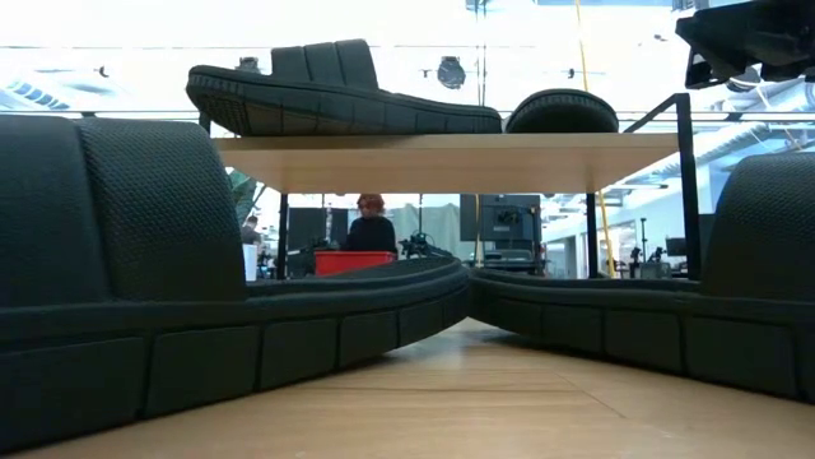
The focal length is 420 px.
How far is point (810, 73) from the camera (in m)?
0.34
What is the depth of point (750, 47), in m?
0.31
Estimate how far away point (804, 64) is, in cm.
32.2
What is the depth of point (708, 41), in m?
0.33
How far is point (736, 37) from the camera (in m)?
0.31
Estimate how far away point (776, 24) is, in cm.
30.6
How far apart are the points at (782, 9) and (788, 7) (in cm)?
0.4
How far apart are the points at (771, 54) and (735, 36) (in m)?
0.03
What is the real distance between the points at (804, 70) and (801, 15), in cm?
5.4
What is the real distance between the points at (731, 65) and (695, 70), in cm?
8.0
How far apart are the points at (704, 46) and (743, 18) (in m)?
0.03
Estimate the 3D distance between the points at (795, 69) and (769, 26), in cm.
5.3
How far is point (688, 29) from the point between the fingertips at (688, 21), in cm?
1.0
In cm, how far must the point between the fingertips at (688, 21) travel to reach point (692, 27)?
1.1
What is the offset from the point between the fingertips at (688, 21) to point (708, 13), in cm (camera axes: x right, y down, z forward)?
0.7, 0.0, -1.2
